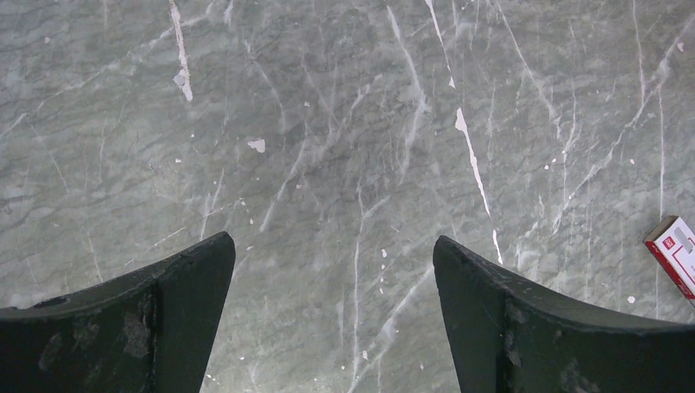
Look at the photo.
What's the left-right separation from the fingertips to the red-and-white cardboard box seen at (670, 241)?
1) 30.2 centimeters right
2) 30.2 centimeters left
1)
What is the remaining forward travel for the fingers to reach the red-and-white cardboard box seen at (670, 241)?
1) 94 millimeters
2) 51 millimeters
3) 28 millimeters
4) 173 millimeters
1)
